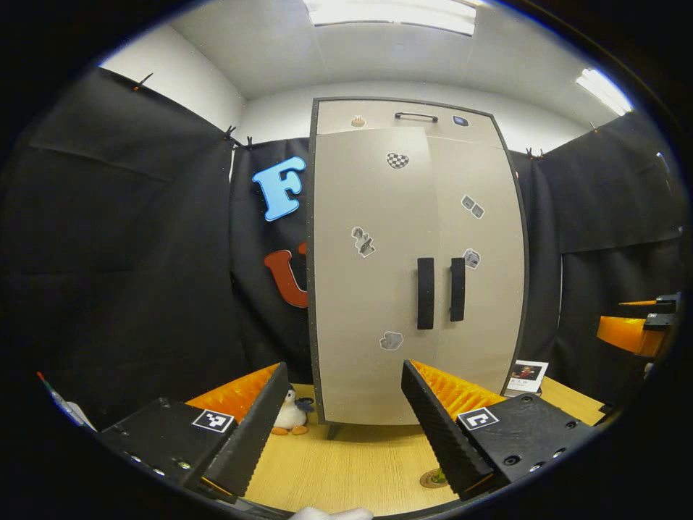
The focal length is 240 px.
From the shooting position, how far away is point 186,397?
659mm

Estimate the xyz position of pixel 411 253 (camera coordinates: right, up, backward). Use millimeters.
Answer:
(137, 17, -483)

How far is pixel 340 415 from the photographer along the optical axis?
0.502 meters

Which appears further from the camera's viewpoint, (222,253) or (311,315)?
(222,253)

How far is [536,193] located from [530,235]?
327mm

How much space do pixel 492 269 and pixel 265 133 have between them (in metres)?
1.680

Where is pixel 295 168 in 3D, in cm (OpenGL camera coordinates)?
(-26.5, 54.1, -111.7)

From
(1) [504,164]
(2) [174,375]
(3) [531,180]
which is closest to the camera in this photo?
(1) [504,164]

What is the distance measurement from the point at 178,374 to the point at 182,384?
6.2 cm

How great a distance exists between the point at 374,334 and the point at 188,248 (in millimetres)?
840

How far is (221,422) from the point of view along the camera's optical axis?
0.061m

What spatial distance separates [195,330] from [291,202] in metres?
0.841

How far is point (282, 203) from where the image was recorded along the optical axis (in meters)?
1.140

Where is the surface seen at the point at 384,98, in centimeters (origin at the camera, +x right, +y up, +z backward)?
(10.4, 51.5, -49.8)

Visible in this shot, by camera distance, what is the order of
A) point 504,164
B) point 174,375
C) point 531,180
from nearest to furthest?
point 504,164 < point 174,375 < point 531,180

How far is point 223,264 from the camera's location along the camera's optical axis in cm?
106.9

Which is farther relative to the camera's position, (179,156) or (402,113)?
(179,156)

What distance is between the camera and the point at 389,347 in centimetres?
48.5

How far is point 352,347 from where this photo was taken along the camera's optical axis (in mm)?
493

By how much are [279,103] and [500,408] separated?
2061mm

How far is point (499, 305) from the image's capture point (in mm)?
486

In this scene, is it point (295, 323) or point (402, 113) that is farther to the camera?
point (295, 323)

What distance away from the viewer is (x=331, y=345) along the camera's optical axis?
1.637 ft
